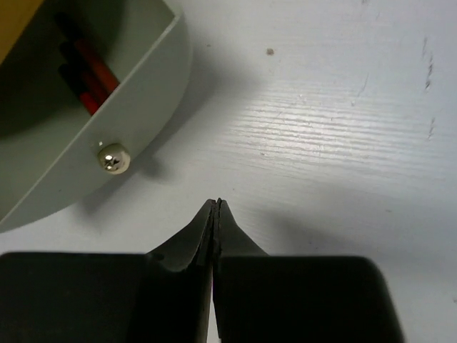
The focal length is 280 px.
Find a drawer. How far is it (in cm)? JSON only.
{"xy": [51, 141], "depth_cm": 26.5}
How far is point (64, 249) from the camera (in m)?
0.310
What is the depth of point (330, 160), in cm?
20.7
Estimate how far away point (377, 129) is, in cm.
19.5
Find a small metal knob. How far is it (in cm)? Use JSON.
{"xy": [115, 158], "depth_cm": 20.2}
